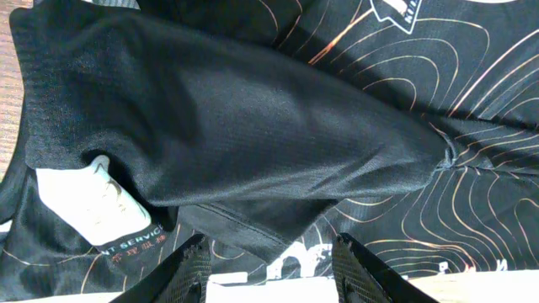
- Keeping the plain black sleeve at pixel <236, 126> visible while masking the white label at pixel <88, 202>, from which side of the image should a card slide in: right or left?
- left
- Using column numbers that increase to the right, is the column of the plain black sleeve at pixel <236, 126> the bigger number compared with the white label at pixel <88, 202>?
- yes
